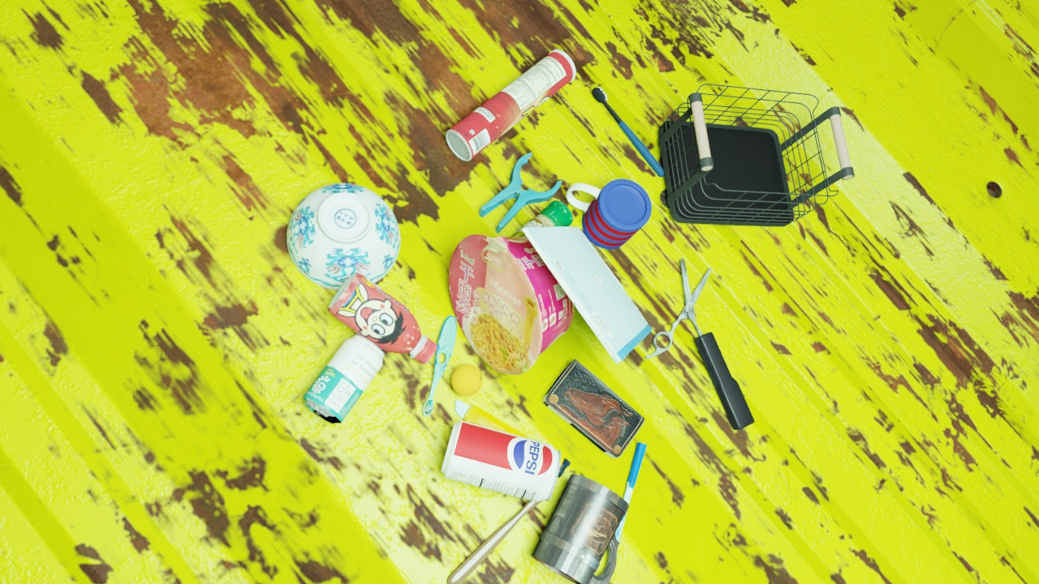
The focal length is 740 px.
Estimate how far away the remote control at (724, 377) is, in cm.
102.3
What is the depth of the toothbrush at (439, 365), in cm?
94.1
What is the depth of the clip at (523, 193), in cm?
103.4
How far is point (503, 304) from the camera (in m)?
0.881
